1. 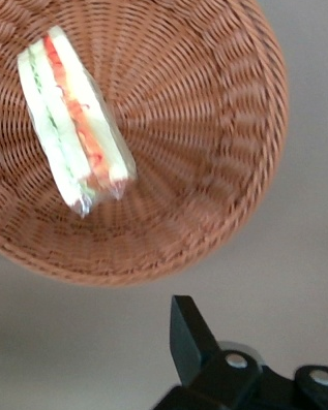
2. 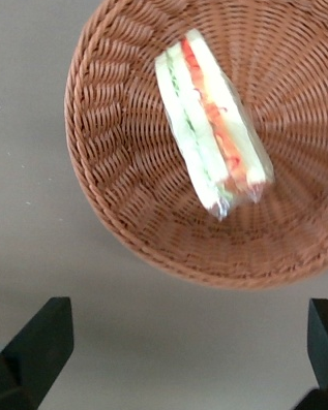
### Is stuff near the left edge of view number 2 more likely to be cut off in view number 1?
yes

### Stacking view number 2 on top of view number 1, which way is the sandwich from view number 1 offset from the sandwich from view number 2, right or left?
left

